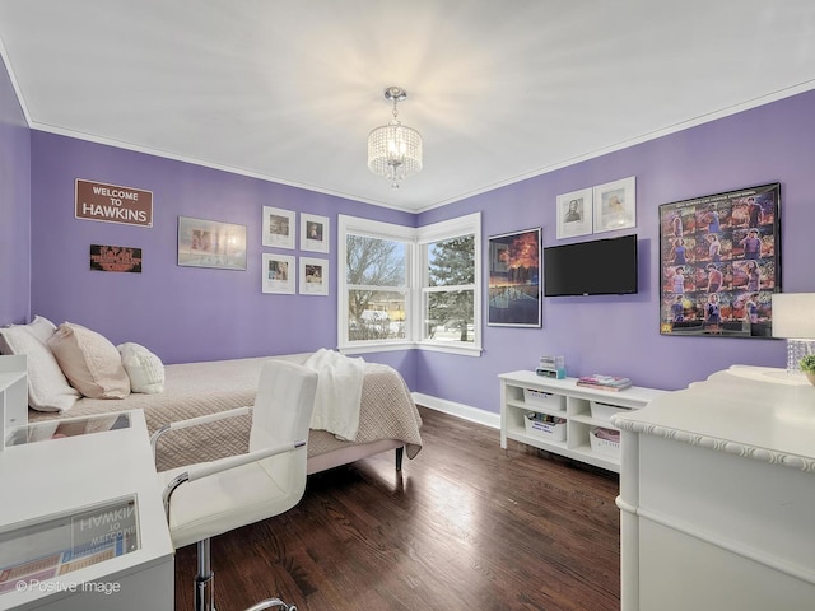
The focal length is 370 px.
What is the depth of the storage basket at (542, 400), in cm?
309.2
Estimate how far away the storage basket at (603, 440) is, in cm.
271.5
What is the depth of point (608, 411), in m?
2.744
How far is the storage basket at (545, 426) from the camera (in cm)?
306.6
